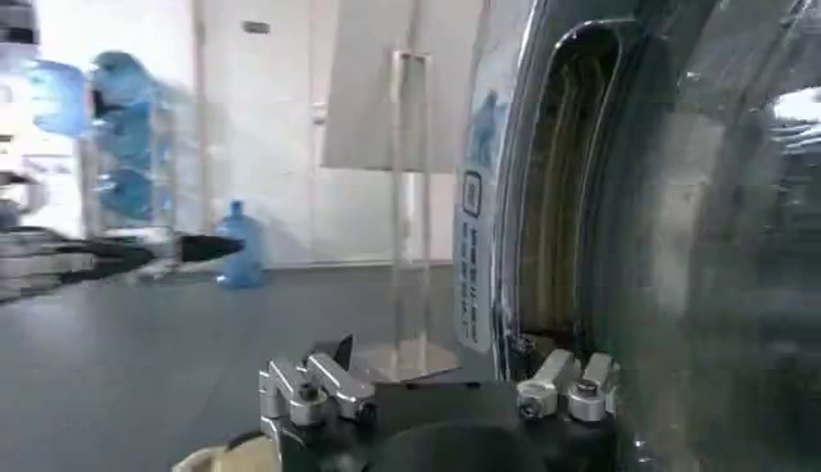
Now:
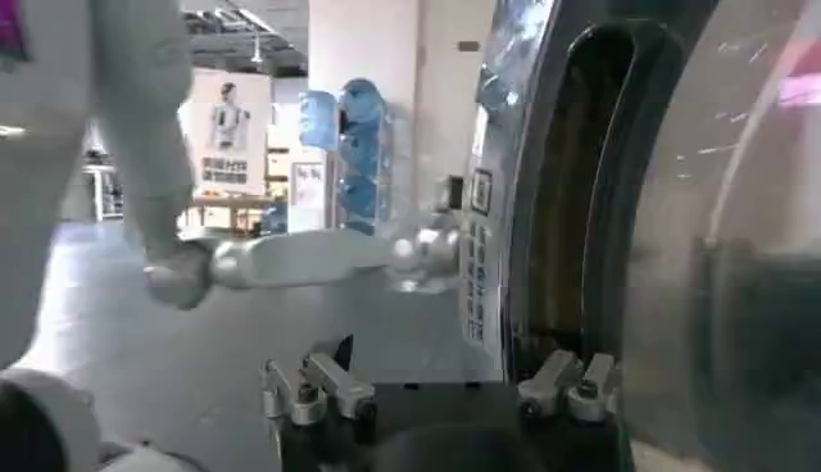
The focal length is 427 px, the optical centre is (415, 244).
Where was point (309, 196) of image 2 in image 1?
[56, 197]
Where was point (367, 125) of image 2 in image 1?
[134, 109]
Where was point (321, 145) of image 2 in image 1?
[68, 132]
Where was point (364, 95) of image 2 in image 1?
[126, 72]
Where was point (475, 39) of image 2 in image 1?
[262, 20]
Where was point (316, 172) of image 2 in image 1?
[62, 167]
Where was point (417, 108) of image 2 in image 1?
[201, 91]
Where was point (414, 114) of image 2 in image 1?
[199, 99]
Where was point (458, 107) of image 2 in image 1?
[255, 92]
